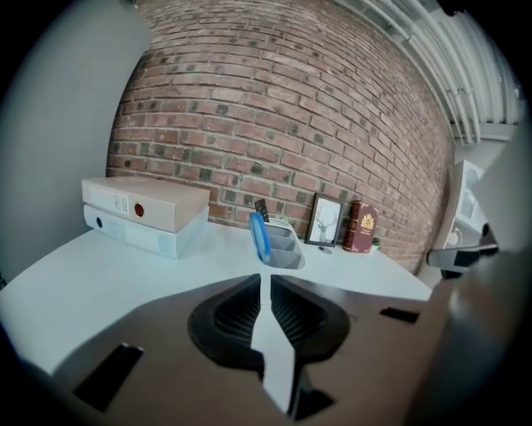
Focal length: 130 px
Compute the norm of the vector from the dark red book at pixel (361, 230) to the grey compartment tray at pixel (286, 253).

18.3 inches

